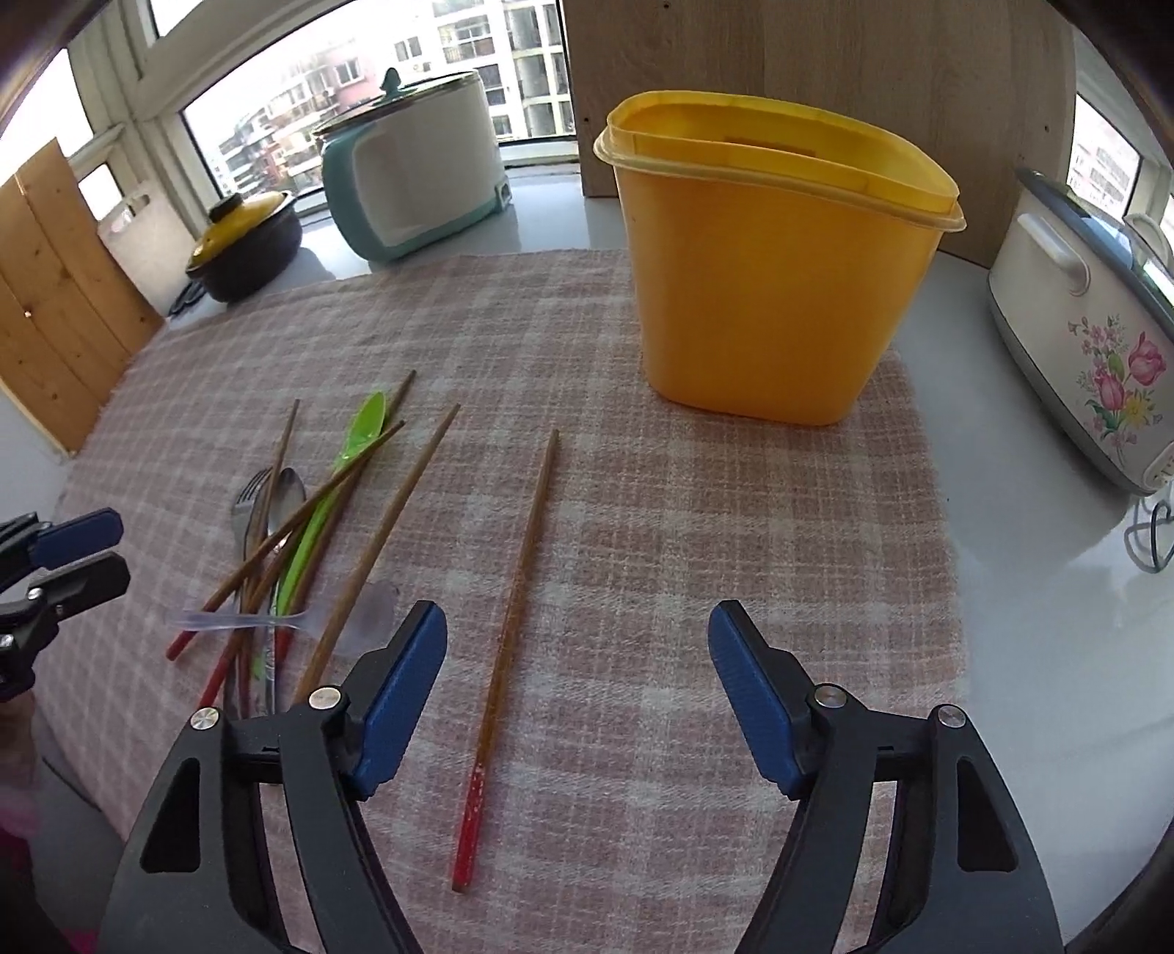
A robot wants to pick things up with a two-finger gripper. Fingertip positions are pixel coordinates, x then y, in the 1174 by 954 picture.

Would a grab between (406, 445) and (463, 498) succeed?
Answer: No

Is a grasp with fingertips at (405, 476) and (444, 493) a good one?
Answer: Yes

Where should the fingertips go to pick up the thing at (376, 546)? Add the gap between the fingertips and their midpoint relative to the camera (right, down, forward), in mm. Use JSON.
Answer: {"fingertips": [[399, 481], [442, 502]], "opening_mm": 31, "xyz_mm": [-80, 1, 217]}

